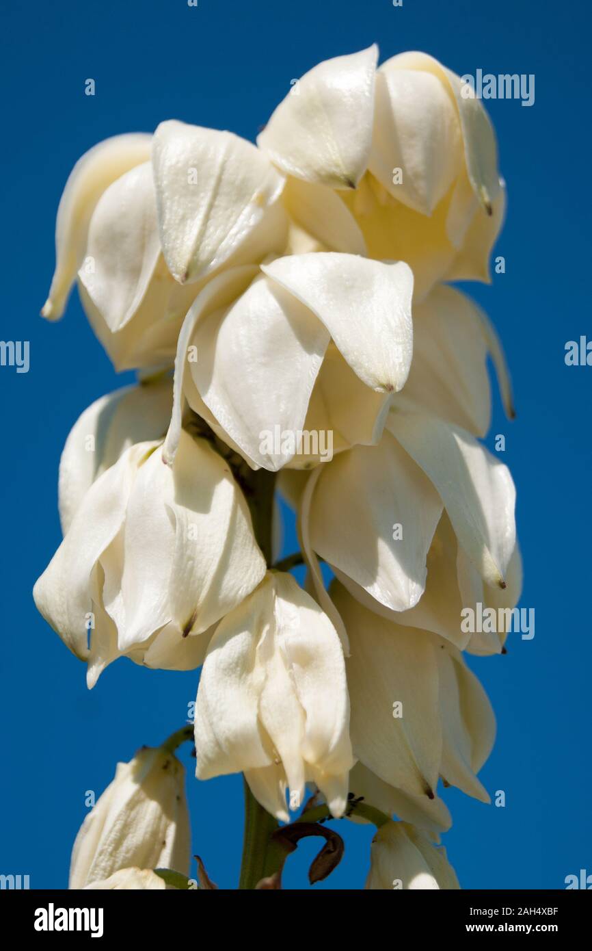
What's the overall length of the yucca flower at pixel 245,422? around 7 inches
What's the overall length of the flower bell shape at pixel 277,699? around 2 inches
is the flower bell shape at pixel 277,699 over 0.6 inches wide yes
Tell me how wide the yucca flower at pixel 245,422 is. My estimate is 4 inches.
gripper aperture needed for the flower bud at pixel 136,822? Around 1 inch across.
